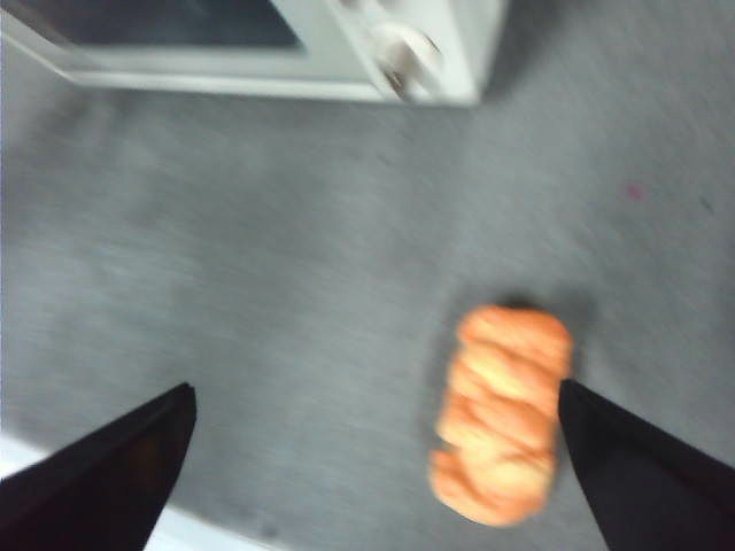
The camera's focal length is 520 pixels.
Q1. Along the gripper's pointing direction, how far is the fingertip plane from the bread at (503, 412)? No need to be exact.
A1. roughly 0.10 m

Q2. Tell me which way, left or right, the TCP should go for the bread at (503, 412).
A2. right

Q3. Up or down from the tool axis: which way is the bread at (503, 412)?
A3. down

